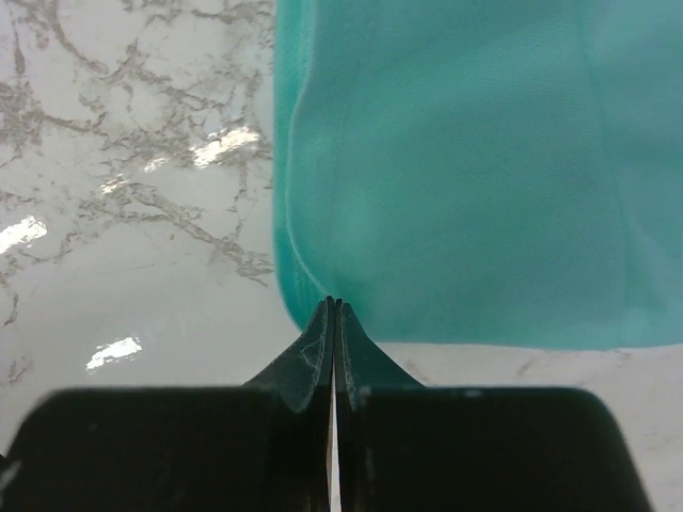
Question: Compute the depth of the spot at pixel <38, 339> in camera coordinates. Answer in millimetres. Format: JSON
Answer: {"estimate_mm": 173}

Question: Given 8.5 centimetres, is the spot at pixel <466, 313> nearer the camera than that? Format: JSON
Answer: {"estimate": false}

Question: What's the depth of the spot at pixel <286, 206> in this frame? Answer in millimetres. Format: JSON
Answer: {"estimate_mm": 150}

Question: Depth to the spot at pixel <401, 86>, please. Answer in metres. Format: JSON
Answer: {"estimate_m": 0.132}

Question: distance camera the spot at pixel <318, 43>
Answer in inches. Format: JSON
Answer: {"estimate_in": 4.9}

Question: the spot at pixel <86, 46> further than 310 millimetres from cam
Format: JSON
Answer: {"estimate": false}

